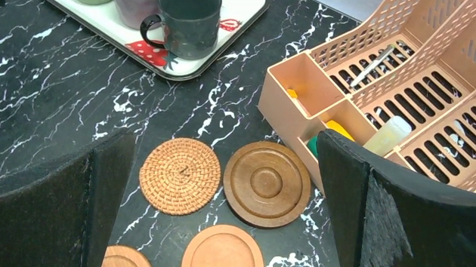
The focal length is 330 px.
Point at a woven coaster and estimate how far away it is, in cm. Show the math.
Position in the image: (180, 175)
Endpoints: (152, 205), (209, 147)
Span in pixels = √((209 - 152)² + (205 - 147)²) = 81 px
Real span ≈ 9.9 cm
Distance = focal length · real span / span in pixels = 330 · 9.9 / 81 = 40.3 cm
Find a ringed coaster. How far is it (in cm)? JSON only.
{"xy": [267, 183], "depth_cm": 41.0}
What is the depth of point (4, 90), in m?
0.449
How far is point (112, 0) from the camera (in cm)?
56.0
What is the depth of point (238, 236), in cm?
37.0
